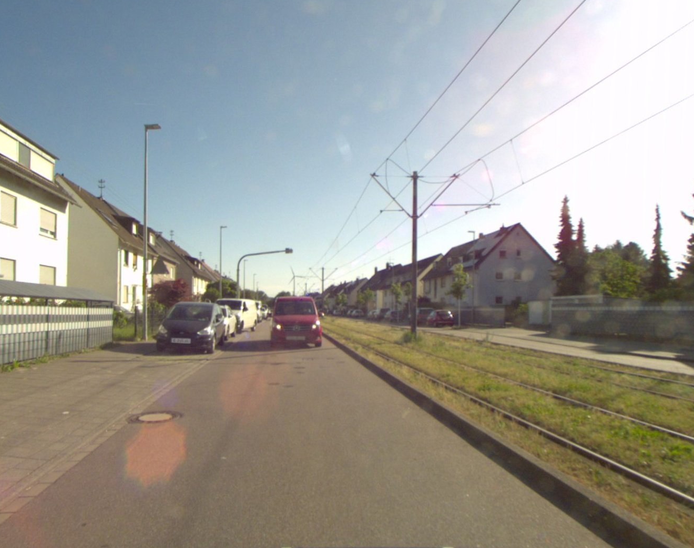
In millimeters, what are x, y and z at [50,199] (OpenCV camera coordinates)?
(-14762, -3687, 22233)

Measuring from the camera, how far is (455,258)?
7124 cm

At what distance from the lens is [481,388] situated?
9910mm

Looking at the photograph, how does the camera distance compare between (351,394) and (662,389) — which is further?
(662,389)

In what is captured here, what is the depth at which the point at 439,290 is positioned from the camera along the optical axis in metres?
73.8

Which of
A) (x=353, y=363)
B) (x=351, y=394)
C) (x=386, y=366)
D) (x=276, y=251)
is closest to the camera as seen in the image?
(x=351, y=394)

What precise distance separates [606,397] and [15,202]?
2216 cm

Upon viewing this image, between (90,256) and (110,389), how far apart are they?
2749cm

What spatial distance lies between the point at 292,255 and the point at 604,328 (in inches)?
778

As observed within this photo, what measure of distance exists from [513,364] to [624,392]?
4.61 meters

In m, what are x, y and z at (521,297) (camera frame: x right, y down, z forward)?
(20.02, 3.01, 60.09)

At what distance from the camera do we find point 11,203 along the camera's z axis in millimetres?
18969

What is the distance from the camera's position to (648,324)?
82.2 feet

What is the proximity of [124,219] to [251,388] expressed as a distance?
3434 centimetres

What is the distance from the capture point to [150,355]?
13.8 meters

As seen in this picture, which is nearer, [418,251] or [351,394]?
[351,394]

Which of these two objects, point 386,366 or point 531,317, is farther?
point 531,317

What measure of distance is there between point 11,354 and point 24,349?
547 mm

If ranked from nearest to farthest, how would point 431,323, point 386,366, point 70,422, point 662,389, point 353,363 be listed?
point 70,422 < point 662,389 < point 386,366 < point 353,363 < point 431,323

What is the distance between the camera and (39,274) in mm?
20974

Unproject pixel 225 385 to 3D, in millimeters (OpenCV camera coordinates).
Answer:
(-2612, 2357, 9670)

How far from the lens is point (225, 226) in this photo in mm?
42425

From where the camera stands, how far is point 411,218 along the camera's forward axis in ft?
68.5
